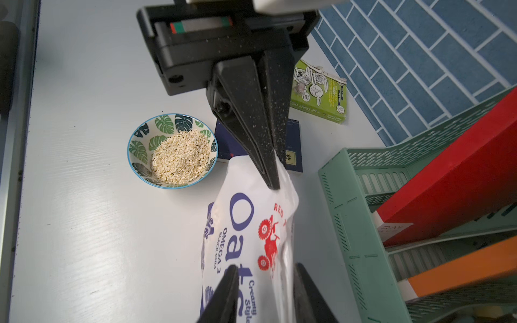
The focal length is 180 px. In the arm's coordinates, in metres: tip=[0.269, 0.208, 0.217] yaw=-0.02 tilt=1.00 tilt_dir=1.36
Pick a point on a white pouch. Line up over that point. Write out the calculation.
White pouch: pixel (234, 232)
Going straight down, the gripper lands at: (259, 271)
Offset right in the image ~ -0.011 m
Offset up in the image ~ 0.023 m
Image right, in the arm's axes = (cos(yaw), sin(yaw)) = (cos(-0.02), sin(-0.02)) = (1.000, -0.020)
Image up, in the arm's axes = (-sin(yaw), cos(yaw)) = (0.020, 1.000)
Move = offset right * image right + offset up * image up = -0.011 * (1.000, -0.020) + 0.023 * (0.020, 1.000) = (-0.011, 0.023) m
New position = tip + move = (0.269, 0.208) + (-0.011, 0.023) = (0.258, 0.231) m
Length of the move = sqrt((-0.011)**2 + 0.023**2) = 0.025 m
Lined up already (within 0.02 m)? 0.025 >= 0.02, so no
